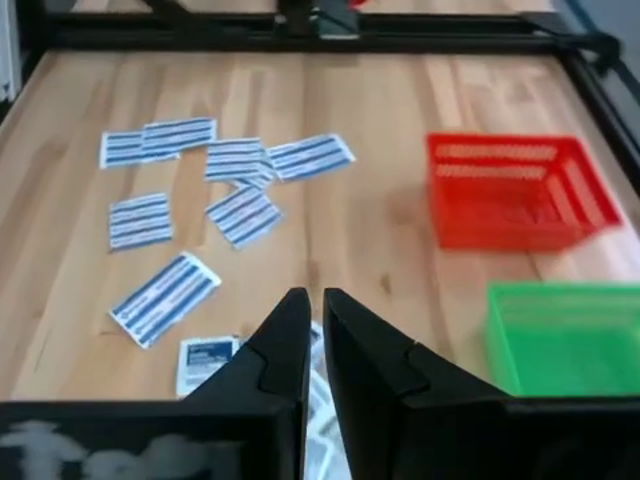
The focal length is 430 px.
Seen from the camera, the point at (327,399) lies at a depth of 13.3 in.
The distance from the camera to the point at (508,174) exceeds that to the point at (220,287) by 3.2 in.
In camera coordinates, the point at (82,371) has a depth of 13.3 in.
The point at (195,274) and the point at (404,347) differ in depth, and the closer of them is the point at (404,347).
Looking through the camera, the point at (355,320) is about 3.4 in away.
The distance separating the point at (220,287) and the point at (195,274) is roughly 1.1 in.
